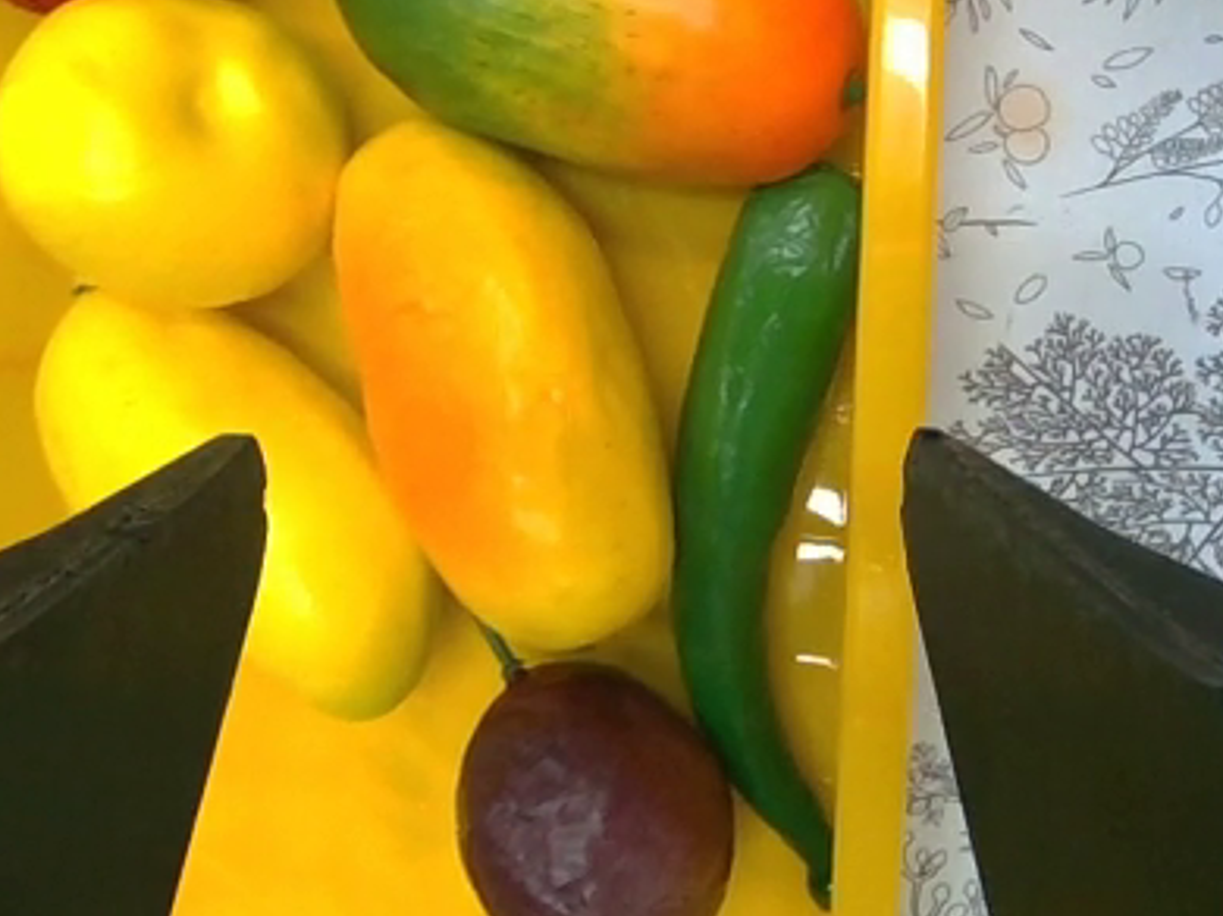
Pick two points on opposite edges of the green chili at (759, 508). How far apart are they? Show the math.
Actual size ≈ 13.3 cm
Endpoints: (746, 800), (775, 186)
Size in pixels = sqrt((775 - 746)^2 + (800 - 186)^2) = 615 px
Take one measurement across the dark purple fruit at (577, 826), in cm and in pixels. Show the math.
Actual size ≈ 5.6 cm
Endpoints: (459, 826), (732, 826)
Size in pixels = 732 - 459 = 273 px
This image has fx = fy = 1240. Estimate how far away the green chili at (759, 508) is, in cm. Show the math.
Distance from the camera = focal length * actual size / size in pixels = 1240 * 13.3 / 615 = 26.8 cm
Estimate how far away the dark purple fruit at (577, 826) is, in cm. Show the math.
Distance from the camera = focal length * actual size / size in pixels = 1240 * 5.6 / 273 = 25.4 cm
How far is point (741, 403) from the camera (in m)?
0.246
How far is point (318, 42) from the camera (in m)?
0.304
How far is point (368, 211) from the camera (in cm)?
25.8
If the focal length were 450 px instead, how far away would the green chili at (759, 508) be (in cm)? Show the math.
Distance from the camera = focal length * actual size / size in pixels = 450 * 13.3 / 615 = 9.7 cm
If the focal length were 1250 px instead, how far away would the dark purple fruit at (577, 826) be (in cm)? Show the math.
Distance from the camera = focal length * actual size / size in pixels = 1250 * 5.6 / 273 = 25.6 cm
